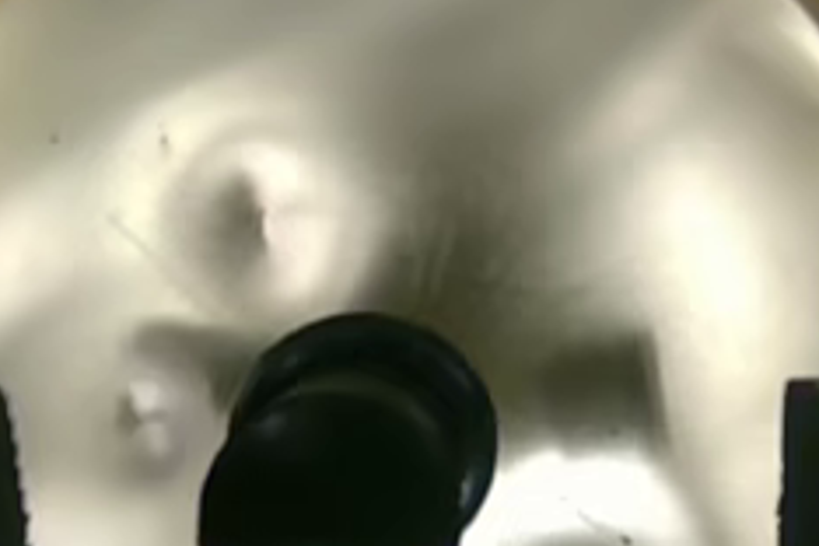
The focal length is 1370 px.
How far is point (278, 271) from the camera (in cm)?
15.6
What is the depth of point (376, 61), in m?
0.156
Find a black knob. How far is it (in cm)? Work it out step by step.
Pixel: (348, 488)
Endpoints: (230, 428), (464, 531)
Apparent size = sqrt((464 - 230)^2 + (531 - 428)^2) = 256 px
Actual size: about 2.4 cm
Distance from the camera = focal length * actual size / apparent size = 1370 * 2.4 / 256 = 12.8 cm
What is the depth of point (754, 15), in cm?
15.5
